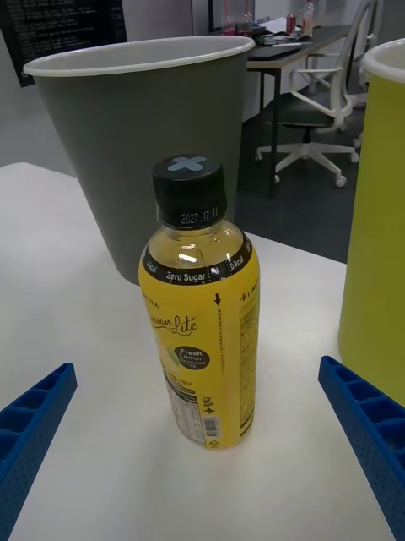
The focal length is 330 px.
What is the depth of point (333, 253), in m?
1.589
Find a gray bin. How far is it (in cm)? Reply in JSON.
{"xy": [126, 144], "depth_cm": 26.7}
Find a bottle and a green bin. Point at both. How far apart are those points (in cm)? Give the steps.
Bottle: at (200, 318), depth ≈ 15.3 cm
Green bin: at (379, 211), depth ≈ 18.7 cm
Difference in the image plane ≈ 11.6 cm
Depth difference = 18.7 - 15.3 = 3.4 cm
Straight-line distance = √(difference in the image plane² + depth difference²) = √(11.6² + 3.4²) = 12.1 cm
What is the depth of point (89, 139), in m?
0.275
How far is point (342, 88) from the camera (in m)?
1.928
